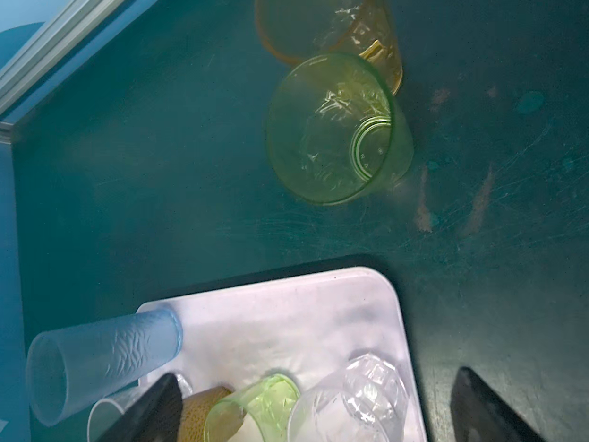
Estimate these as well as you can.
I need the distance from the fingertips to the tray at (295, 326). Answer in inches.
Answer:
10.3
